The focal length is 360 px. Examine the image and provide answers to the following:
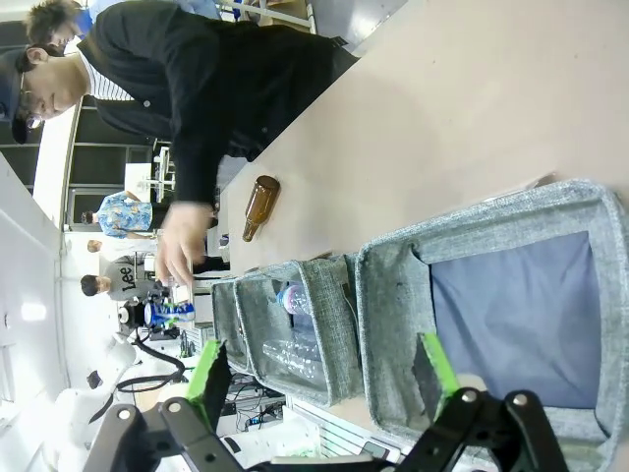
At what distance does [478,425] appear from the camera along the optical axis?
8.6 cm

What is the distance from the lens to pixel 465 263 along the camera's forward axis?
363 mm

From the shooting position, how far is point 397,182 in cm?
46.5

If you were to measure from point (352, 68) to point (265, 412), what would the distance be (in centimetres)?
244.9

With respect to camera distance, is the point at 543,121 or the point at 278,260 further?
the point at 278,260

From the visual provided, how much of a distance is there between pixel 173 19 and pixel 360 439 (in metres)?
0.971

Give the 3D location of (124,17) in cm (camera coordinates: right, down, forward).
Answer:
(-37.9, -44.6, 52.9)

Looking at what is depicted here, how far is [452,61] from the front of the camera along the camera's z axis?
0.367m

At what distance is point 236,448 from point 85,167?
582.5cm

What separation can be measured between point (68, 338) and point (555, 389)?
6.180m

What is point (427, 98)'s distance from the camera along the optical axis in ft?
1.346

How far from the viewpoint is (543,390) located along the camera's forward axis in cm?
26.7

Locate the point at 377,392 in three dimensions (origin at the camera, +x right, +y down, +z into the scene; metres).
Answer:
(0.074, 0.177, 0.385)

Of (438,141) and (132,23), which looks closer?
(438,141)

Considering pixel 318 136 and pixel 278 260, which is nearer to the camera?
pixel 318 136

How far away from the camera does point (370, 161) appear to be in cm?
51.5

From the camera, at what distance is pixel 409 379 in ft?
1.330

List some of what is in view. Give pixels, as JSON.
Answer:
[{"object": "Can basket", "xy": [473, 231]}]
